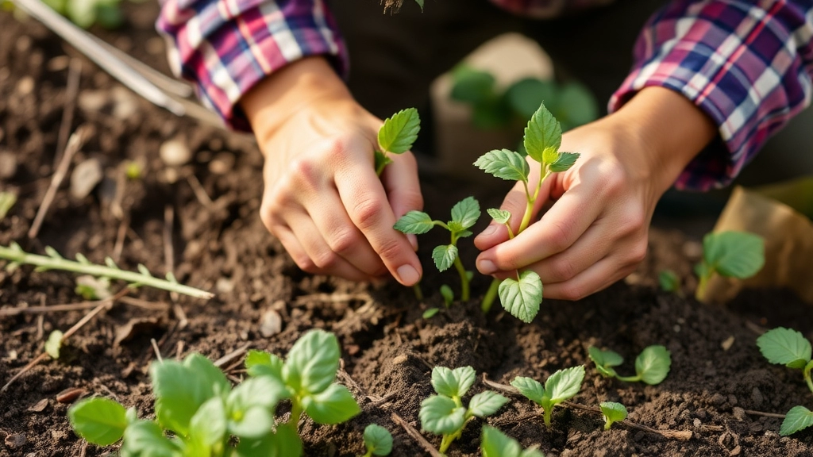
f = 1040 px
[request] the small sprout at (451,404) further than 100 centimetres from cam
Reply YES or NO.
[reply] NO.
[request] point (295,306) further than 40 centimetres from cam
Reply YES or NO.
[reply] YES.
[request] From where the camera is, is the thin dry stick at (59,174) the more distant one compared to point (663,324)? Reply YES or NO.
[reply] YES.
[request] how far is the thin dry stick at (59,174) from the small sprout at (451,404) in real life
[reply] ~40 centimetres.
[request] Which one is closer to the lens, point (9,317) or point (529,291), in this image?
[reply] Point (529,291).
